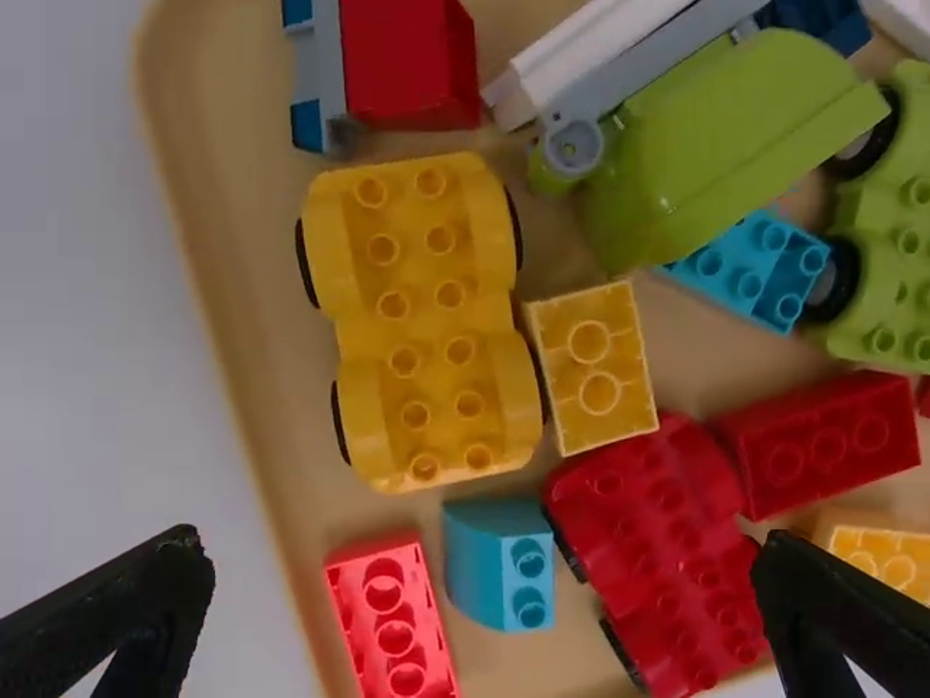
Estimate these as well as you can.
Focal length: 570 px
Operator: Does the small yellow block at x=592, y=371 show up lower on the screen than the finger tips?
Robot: no
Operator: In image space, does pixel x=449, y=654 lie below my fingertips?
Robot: yes
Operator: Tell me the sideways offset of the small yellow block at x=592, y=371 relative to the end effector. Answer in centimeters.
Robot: 3.4 right
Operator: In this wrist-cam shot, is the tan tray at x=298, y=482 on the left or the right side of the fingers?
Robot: left
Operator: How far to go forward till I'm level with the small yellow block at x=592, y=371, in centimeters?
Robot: 8.0
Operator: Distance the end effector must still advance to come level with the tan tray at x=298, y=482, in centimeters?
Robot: 7.9
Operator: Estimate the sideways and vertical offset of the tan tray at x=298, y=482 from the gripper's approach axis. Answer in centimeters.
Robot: 5.9 left, 4.7 down
